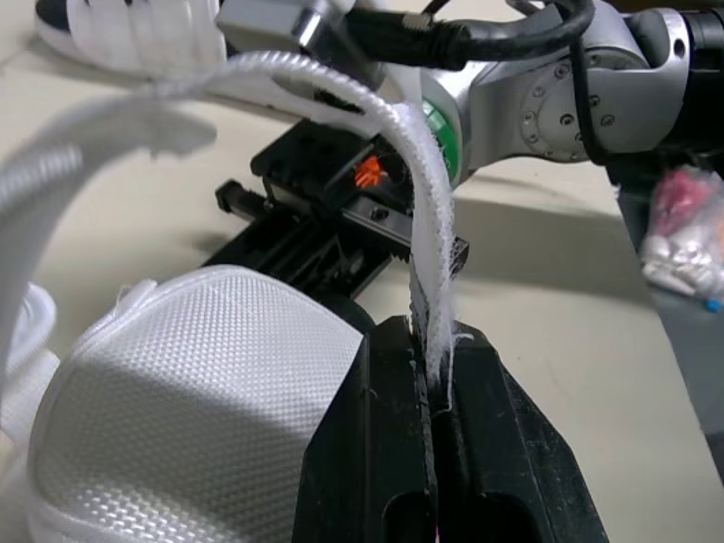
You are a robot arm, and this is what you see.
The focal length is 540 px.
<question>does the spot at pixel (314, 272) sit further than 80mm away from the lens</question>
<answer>yep</answer>
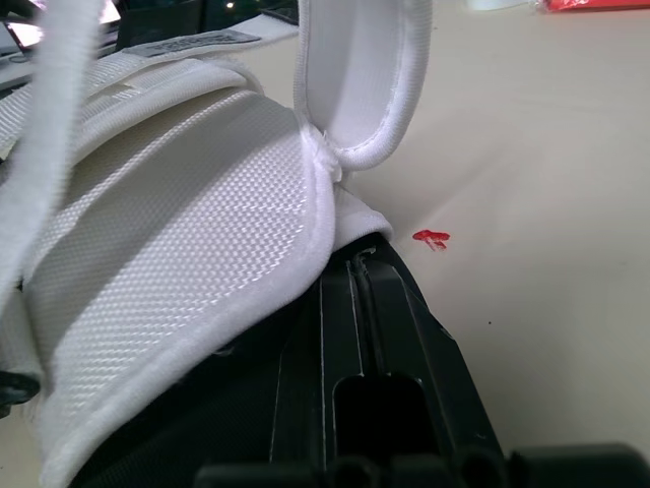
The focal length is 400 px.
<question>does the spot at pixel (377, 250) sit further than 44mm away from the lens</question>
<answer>yep</answer>
